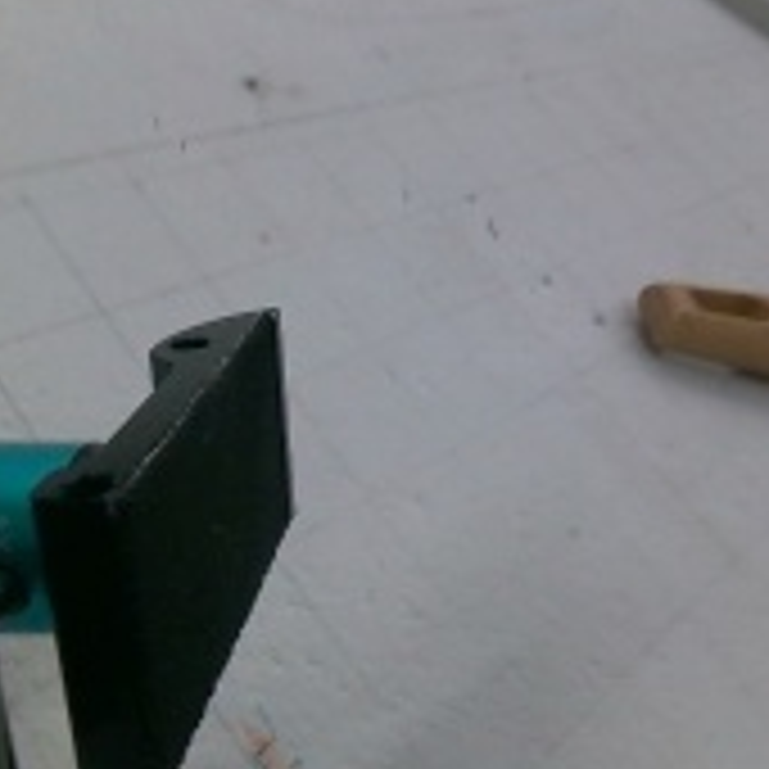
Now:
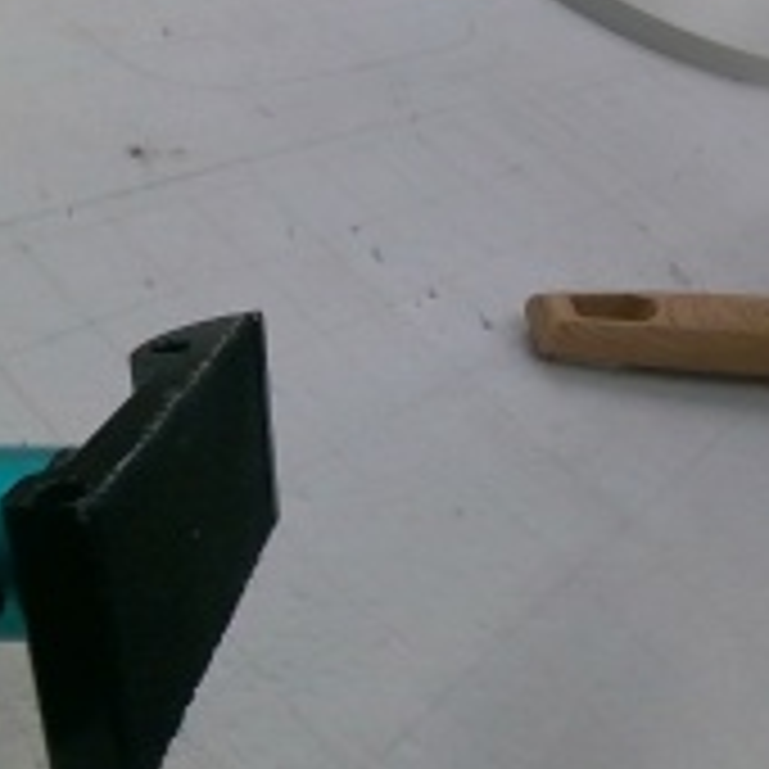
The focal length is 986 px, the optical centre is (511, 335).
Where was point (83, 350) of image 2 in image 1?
[198, 309]
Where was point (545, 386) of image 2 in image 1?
[658, 394]
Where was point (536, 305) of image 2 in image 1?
[653, 296]
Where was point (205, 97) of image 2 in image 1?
[321, 29]
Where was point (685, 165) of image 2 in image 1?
out of view
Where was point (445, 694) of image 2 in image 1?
[562, 737]
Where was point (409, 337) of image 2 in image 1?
[525, 326]
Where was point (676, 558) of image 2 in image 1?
out of view
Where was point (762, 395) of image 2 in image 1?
out of view
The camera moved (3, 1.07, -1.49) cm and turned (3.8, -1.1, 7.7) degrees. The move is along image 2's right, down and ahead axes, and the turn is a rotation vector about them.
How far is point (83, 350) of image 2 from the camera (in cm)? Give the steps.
Match in image 1: (198, 309)
Lens distortion: small
With the camera's turn undone = (198, 309) rotated by (-3.8, 1.1, -7.7) degrees = (222, 415)
Parallax in x = 222 - 83 = 139 px
Pixels from centre = 222 - 511 = -289 px
Depth = (focal length × move right - pixels from centre × move ahead) / parallax = (986 × 3 - (-289) × (-1.49)) / 139 = (2958 - 430.61) / 139 = 2527.39 / 139 = 18.2 cm
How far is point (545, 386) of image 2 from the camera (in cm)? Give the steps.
Match in image 1: (658, 394)
Lens distortion: small
With the camera's turn undone = (658, 394) rotated by (-3.8, 1.1, -7.7) degrees = (689, 438)
Parallax in x = 689 - 545 = 144 px
Pixels from centre = 689 - 511 = 178 px
Depth = (focal length × move right - pixels from centre × move ahead) / parallax = (986 × 3 - 178 × (-1.49)) / 144 = (2958 - (-265.22)) / 144 = 3223.22 / 144 = 22.4 cm
